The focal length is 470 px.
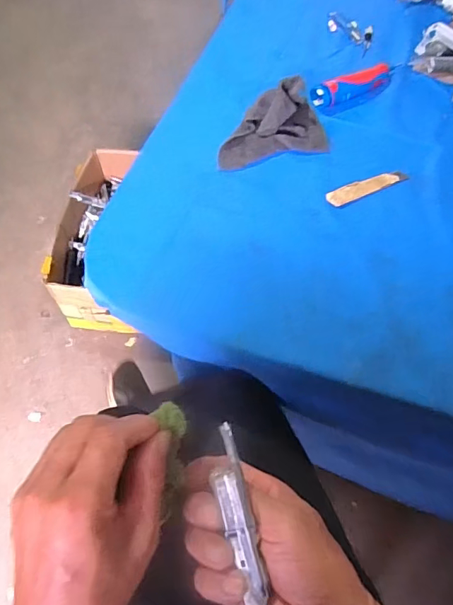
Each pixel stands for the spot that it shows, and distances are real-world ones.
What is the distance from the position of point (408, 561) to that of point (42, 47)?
1868 mm

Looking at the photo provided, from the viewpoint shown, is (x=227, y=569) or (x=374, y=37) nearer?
(x=227, y=569)

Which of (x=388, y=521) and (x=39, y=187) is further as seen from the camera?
(x=39, y=187)

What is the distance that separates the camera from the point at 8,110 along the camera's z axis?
154.5 cm

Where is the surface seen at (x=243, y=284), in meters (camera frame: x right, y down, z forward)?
(0.019, -0.020, 0.521)

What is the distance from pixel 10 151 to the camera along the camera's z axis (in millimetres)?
1504

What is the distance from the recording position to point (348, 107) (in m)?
0.646

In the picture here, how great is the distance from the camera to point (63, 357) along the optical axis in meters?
1.159

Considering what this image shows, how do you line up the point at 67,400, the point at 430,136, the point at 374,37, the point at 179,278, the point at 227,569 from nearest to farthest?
the point at 227,569 → the point at 179,278 → the point at 430,136 → the point at 374,37 → the point at 67,400

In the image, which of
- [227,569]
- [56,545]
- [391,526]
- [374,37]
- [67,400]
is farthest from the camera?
[67,400]

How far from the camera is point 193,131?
634 millimetres

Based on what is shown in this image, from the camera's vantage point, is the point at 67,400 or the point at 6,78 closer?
the point at 67,400

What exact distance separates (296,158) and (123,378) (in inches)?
24.89

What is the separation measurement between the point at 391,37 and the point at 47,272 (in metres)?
0.807

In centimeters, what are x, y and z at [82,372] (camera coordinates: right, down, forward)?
(-35.3, 17.2, 114.3)

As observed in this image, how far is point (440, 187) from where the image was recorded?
59.1 centimetres

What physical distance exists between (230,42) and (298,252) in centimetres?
41.0

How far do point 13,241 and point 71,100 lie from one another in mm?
568

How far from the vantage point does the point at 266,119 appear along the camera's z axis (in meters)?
0.610

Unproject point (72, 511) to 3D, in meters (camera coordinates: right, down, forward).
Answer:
(-0.079, 0.107, 0.239)

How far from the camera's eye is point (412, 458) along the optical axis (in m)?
0.597

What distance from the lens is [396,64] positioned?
0.716 metres

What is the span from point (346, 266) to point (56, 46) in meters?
1.569
